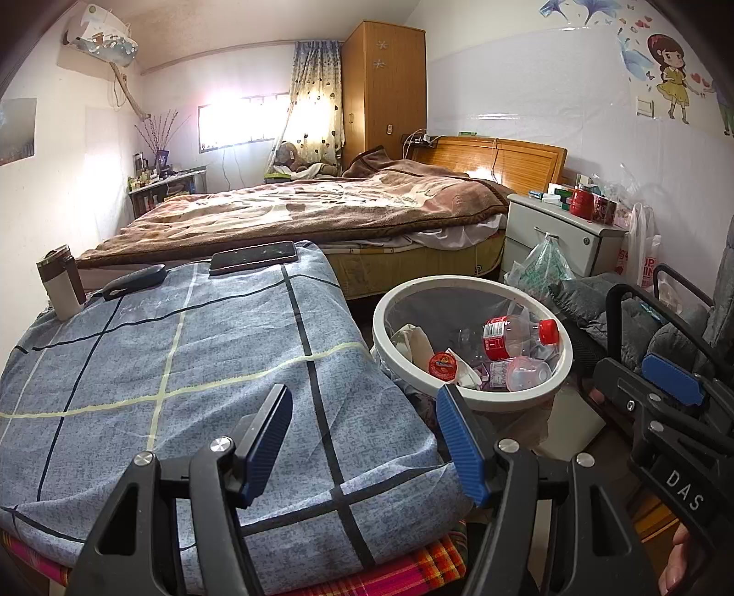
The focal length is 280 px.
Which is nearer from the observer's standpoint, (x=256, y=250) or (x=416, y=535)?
(x=416, y=535)

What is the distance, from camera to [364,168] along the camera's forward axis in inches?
77.94

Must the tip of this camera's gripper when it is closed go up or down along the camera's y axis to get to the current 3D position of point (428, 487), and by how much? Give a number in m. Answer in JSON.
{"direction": "down", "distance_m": 0.059}

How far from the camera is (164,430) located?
17.8 cm

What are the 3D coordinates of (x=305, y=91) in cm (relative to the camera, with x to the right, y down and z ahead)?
(-56.2, -218.6, 206.0)

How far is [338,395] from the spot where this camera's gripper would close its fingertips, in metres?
0.092

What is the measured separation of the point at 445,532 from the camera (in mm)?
122

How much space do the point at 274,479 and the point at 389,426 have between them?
92 mm

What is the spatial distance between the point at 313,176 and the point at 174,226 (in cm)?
165.3

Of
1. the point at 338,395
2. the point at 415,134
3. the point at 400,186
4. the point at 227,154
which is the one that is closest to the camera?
the point at 338,395

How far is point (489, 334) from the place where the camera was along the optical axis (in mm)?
328

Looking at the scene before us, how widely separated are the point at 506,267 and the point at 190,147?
9.577 ft

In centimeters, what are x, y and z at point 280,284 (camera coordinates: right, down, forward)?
(-11.2, -4.3, 37.2)

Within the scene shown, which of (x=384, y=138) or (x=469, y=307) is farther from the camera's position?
(x=384, y=138)

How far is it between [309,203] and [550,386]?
1.186m

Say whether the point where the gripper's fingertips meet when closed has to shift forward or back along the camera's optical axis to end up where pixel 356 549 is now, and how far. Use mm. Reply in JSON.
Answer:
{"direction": "back", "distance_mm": 23}

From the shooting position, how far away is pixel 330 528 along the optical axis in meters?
0.115

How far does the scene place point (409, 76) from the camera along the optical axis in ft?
5.487

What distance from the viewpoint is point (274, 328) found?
0.983 ft

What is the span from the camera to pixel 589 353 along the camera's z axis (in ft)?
1.366

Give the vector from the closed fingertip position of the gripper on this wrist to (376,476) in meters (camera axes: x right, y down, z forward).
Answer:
(0.008, 0.055, 0.010)

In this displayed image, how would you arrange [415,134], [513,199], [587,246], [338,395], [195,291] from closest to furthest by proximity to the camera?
1. [338,395]
2. [195,291]
3. [587,246]
4. [513,199]
5. [415,134]

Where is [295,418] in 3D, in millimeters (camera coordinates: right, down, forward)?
(-50, 76, 198)

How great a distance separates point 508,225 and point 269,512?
41.87 inches

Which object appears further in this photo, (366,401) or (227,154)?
(227,154)

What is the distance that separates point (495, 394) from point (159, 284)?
52.0 cm

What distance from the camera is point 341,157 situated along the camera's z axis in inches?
99.34
